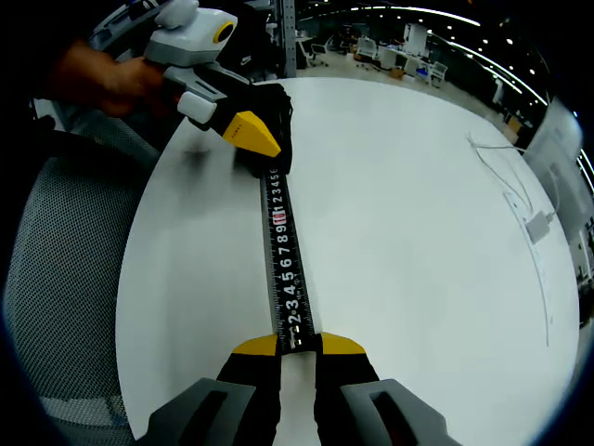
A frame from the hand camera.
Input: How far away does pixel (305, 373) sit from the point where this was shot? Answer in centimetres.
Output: 11.0 cm
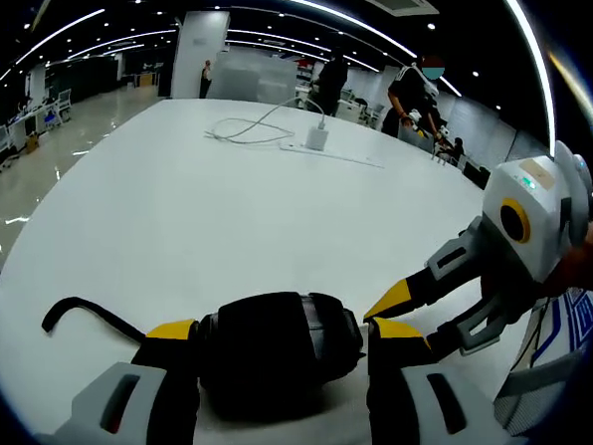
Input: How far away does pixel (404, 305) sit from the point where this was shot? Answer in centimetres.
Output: 14.7 cm
